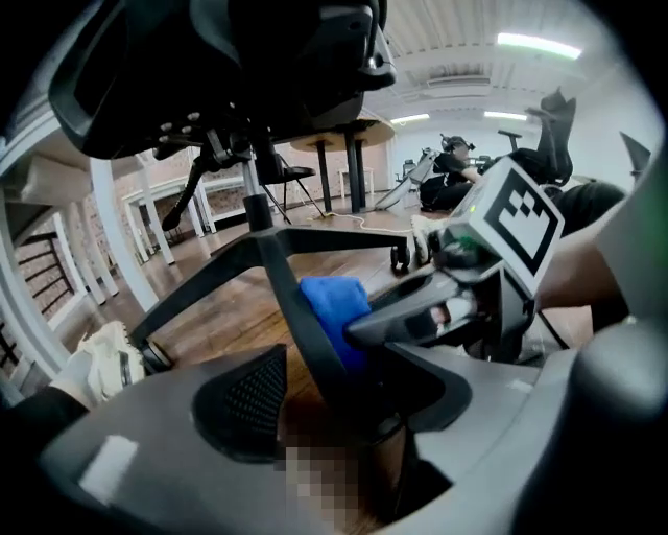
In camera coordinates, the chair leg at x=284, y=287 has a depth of 18 centimetres.
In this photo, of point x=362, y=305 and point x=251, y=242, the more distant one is point x=251, y=242.
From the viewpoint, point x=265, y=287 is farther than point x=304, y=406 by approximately 26 centimetres.
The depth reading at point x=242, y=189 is 228 centimetres.
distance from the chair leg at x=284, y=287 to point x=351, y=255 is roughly 40 centimetres
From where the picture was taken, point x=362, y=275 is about 43 centimetres away.
